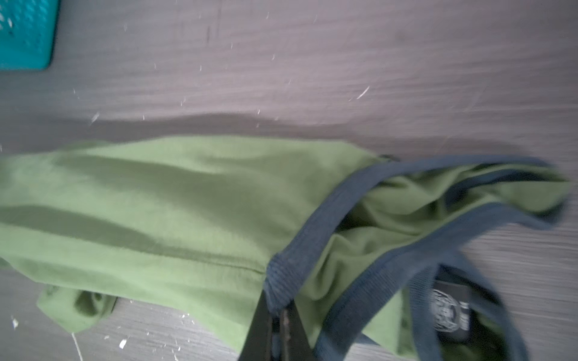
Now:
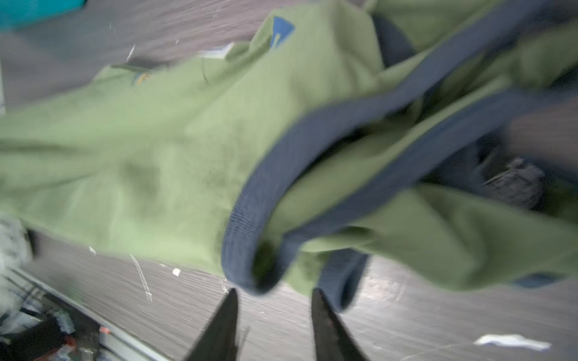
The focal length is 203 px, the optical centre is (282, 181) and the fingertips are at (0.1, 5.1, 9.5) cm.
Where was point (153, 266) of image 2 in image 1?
[94, 339]
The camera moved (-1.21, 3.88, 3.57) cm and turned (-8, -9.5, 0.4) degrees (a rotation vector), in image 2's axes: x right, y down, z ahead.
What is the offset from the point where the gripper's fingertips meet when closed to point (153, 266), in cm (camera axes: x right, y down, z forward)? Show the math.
Match in image 1: (94, 339)
Lens distortion: small, but non-square pixels can throw off triangulation
Estimated depth ≈ 27.6 cm
Right of the camera ≈ -17.6 cm
Down from the camera ≈ 10.8 cm
Offset = (right, down, depth) − fingertips = (-17.6, 10.8, 27.6) − (0.1, 5.1, 9.5) = (-17.7, 5.7, 18.1) cm
Would closing now pinch that exact spot? no
